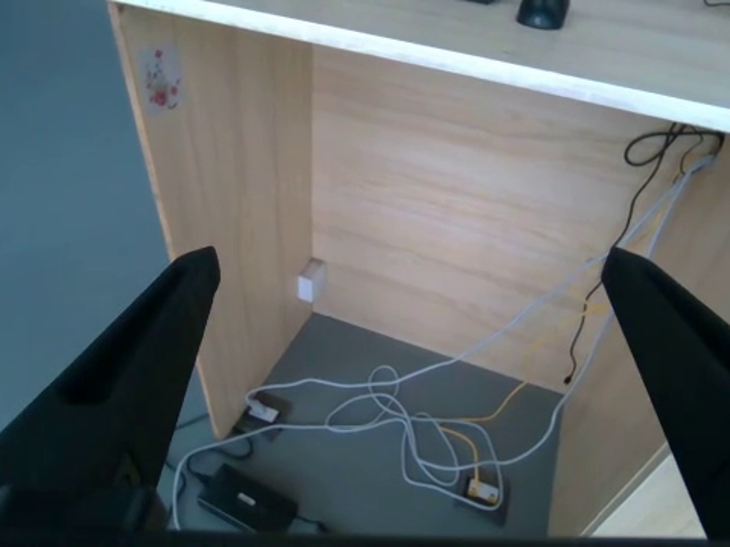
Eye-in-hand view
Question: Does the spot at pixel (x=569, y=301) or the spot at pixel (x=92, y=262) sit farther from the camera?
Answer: the spot at pixel (x=92, y=262)

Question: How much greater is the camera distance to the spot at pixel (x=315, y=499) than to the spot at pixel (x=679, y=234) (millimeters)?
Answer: 266mm

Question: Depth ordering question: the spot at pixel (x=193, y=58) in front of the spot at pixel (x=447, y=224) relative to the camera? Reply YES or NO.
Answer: YES

